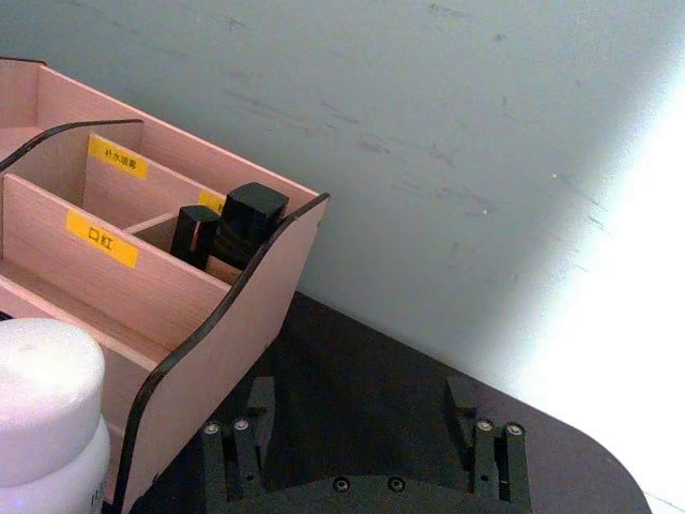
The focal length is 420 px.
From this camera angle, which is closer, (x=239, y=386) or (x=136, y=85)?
(x=239, y=386)

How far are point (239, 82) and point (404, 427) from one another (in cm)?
34.2

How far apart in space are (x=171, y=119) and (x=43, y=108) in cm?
11.1

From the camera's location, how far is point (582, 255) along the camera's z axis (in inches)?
14.61

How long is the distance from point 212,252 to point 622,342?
374 mm

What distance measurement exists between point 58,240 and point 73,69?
29.7 centimetres

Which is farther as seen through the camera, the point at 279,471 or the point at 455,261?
the point at 455,261

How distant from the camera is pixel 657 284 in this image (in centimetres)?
36.3

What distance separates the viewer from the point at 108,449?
133mm

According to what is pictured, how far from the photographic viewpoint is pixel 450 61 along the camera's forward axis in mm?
346

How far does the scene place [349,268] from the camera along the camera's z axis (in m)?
0.438

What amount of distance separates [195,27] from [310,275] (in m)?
0.266

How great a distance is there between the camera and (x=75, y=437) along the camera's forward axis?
10.7 centimetres

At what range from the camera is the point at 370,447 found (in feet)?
0.995

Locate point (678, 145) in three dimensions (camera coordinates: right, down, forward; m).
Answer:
(0.263, -0.087, 0.324)

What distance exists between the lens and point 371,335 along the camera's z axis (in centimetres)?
42.3

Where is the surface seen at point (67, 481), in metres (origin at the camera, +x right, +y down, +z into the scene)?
(-0.073, 0.060, 0.112)

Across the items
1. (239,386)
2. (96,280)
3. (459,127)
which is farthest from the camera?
(459,127)

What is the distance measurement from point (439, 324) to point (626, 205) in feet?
0.644

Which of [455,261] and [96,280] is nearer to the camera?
[96,280]

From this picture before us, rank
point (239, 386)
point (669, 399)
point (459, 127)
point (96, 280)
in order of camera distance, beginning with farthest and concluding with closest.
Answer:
1. point (669, 399)
2. point (459, 127)
3. point (239, 386)
4. point (96, 280)

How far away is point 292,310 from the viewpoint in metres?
0.414

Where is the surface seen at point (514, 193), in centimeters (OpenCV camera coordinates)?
(15.3, -5.6, 36.9)
